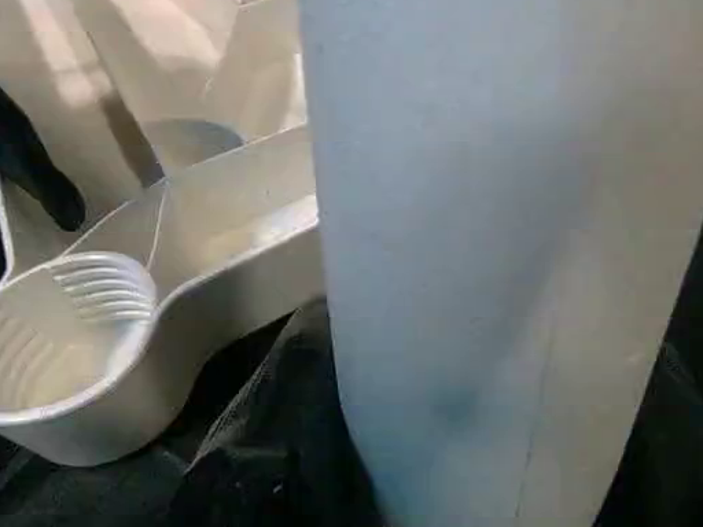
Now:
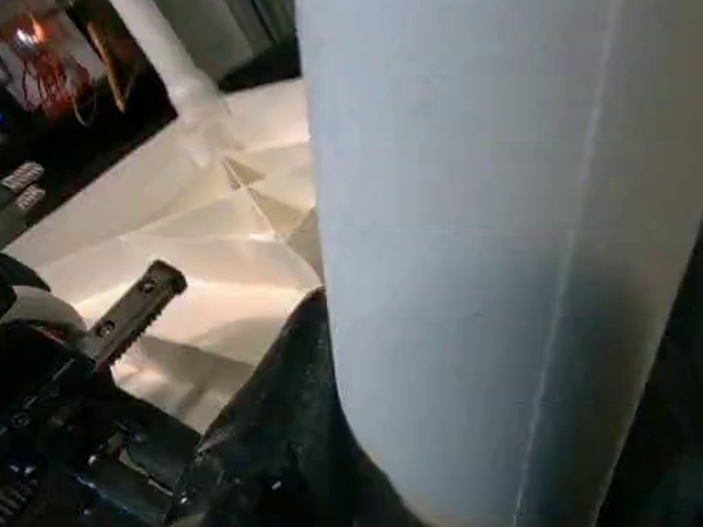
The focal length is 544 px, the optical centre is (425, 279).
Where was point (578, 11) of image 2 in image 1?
out of view
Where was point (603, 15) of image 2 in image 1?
out of view
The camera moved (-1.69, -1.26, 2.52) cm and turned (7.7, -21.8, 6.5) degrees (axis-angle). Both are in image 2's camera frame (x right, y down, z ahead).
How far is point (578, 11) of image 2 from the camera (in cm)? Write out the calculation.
In image 1: out of view, so can't triangulate
Depth by eye ≈ 3.9 cm
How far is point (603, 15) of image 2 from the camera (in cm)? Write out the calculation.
In image 1: out of view, so can't triangulate
Depth by eye ≈ 3.9 cm
